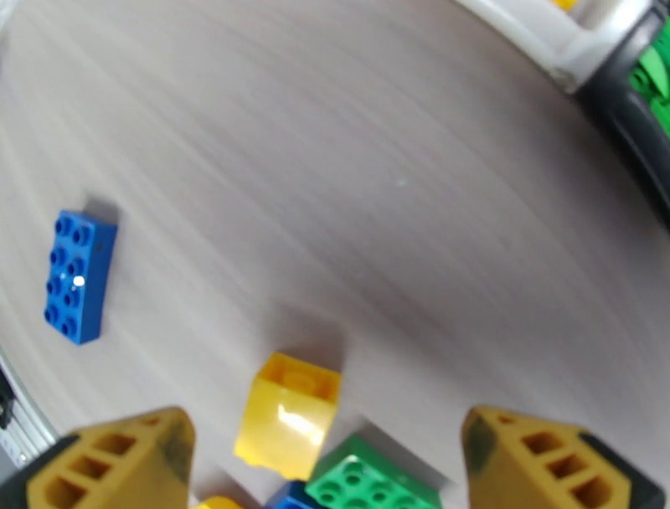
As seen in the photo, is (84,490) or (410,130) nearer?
(84,490)

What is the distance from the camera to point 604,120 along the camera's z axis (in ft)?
0.344

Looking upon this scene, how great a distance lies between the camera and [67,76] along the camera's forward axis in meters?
0.152

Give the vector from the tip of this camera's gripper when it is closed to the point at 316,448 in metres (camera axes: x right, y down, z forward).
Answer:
(-0.009, 0.022, 0.026)

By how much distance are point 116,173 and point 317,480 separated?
0.176 m

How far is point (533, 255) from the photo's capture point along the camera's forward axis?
0.138 metres

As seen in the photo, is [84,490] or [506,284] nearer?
[84,490]

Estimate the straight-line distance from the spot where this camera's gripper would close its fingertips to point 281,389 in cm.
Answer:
3.3

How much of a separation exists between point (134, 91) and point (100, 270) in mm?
96

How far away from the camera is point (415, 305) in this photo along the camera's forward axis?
14.3cm

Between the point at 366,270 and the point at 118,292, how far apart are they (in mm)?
124

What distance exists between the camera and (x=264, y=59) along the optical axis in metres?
0.143

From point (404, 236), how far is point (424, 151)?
0.122 feet

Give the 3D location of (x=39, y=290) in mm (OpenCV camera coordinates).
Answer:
(-186, 22, 158)

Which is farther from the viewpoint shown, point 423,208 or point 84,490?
point 423,208

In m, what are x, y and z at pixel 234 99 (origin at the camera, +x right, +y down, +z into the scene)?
(-0.045, -0.072, 0.145)

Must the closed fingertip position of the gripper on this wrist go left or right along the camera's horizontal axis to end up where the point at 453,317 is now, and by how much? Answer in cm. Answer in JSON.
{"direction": "right", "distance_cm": 4.9}

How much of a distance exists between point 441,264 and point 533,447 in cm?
8.6

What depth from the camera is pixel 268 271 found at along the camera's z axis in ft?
0.481

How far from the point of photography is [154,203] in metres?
0.150

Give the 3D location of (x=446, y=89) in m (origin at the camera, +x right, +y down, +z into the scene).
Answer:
(0.051, -0.075, 0.138)

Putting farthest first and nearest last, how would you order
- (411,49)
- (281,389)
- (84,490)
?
(411,49), (281,389), (84,490)

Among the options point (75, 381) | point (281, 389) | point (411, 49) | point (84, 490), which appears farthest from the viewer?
point (75, 381)

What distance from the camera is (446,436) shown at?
14.4 centimetres

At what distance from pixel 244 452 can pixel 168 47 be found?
0.652 feet

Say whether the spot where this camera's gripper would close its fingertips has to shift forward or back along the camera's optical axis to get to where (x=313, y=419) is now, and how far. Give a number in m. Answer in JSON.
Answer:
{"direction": "forward", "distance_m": 0.026}

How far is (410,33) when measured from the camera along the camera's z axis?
0.138 m
